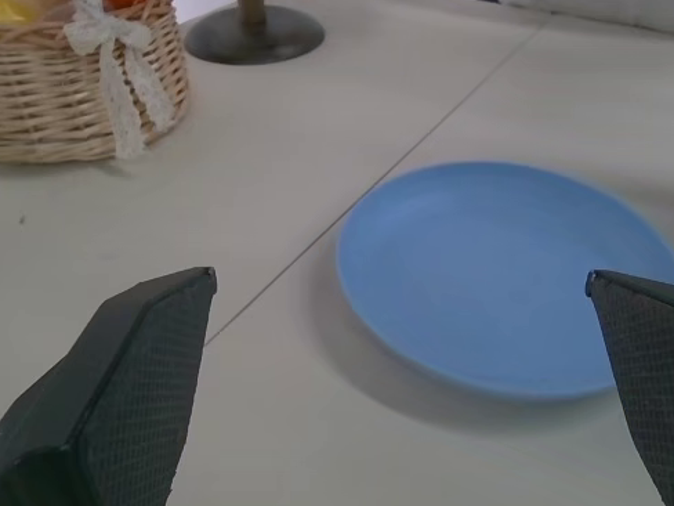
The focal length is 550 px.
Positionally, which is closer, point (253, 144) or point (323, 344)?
point (323, 344)

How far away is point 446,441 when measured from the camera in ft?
0.800

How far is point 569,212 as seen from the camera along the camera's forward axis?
0.354 metres

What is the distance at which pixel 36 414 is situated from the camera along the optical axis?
0.061m

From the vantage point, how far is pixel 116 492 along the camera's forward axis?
2.56 inches

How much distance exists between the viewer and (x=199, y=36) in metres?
0.632

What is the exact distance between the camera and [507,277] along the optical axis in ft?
1.046

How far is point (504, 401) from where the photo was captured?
0.258 meters

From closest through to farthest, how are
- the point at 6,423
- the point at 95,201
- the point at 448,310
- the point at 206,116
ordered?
the point at 6,423
the point at 448,310
the point at 95,201
the point at 206,116

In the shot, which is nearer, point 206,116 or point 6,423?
point 6,423

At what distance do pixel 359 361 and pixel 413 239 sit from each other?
98mm

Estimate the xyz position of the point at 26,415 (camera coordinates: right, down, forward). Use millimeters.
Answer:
(-35, 18, 62)

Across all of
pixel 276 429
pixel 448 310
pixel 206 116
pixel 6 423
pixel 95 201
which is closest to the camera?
pixel 6 423

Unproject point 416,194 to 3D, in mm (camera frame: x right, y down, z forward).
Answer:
(54, -40, 373)

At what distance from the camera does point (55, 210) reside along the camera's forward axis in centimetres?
39.2

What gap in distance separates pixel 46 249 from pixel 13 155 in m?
0.120

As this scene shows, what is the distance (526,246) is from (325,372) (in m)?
0.153

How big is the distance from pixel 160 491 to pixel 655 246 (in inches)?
12.38

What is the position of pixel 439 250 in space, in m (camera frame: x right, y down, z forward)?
(0.064, -0.001, 0.338)

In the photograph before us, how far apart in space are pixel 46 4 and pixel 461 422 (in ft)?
1.281

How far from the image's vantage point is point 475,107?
50.3cm

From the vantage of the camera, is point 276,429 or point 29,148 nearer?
point 276,429

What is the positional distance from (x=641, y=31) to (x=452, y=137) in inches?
15.03
